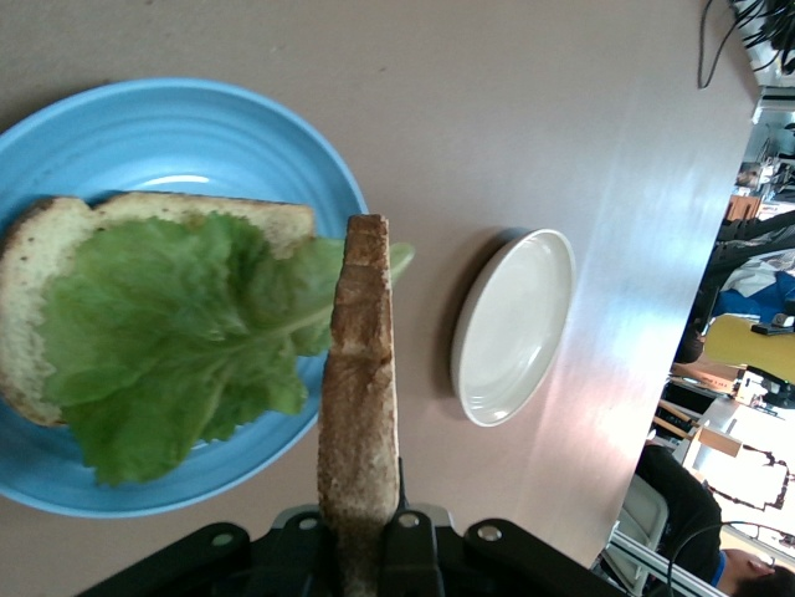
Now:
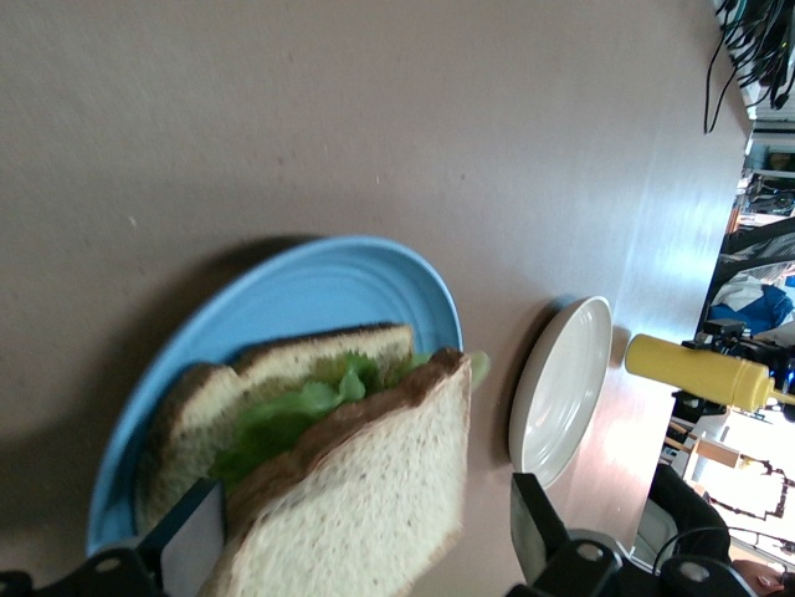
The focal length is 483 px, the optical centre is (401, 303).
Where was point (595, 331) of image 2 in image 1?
[554, 270]
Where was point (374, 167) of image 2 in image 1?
[268, 34]
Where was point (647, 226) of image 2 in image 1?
[625, 176]
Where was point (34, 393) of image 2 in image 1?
out of view
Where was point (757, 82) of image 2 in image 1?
[767, 44]
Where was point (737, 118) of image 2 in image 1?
[741, 80]
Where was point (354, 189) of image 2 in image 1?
[244, 53]
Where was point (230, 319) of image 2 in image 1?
[86, 154]
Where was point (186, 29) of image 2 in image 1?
out of view
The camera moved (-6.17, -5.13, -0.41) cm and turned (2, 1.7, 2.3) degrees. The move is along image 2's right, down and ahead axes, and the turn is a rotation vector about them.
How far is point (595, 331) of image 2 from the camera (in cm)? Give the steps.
In image 1: (554, 270)
Lens distortion: small
Without the rotation = (554, 270) rotated by (-2, -1.7, -2.3) degrees = (537, 281)
Parallax in x = 537 - 595 = -58 px
Pixels from centre = 537 - 401 = 136 px
Depth = (focal length · move right - pixels from centre · move ahead) / parallax = (483 · (-6.17) - 136 · (-0.41)) / (-58) = (-2980.11 - (-55.76)) / (-58) = -2924.35 / (-58) = 50.4 cm
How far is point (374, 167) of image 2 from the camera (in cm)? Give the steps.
In image 1: (268, 34)
Lens distortion: small
Without the rotation = (268, 34) rotated by (-2, -1.7, -2.3) degrees = (245, 59)
Parallax in x = 245 - 374 = -129 px
Pixels from centre = 245 - 401 = -156 px
Depth = (focal length · move right - pixels from centre · move ahead) / parallax = (483 · (-6.17) - (-156) · (-0.41)) / (-129) = (-2980.11 - 63.96) / (-129) = -3044.07 / (-129) = 23.6 cm
